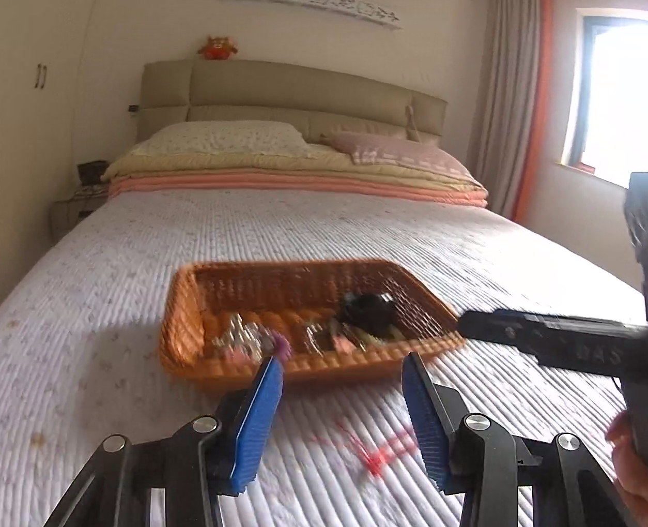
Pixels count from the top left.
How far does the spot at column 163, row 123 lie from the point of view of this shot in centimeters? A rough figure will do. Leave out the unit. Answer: 141
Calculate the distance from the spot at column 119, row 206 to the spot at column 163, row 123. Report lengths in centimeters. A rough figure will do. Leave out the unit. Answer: 87
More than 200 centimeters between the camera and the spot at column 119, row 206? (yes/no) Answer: no
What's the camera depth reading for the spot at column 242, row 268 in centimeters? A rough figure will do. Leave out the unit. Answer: 37
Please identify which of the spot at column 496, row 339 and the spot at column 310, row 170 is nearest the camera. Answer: spot at column 496, row 339
